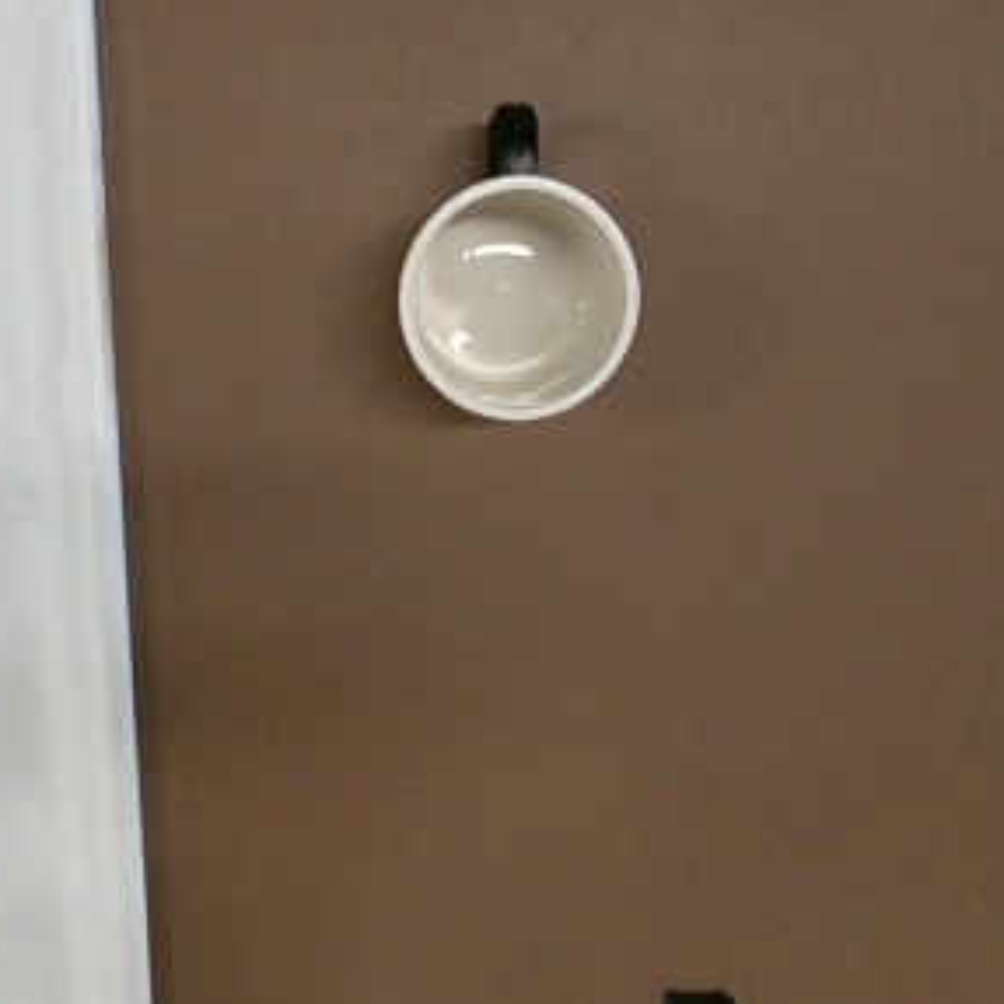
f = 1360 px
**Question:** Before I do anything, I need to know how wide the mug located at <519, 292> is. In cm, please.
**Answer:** 10.2 cm

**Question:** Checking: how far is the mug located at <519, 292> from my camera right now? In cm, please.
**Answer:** 61.4 cm

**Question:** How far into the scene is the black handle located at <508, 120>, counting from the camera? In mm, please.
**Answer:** 576 mm

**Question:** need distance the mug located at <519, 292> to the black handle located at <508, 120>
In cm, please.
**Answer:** 7.7 cm

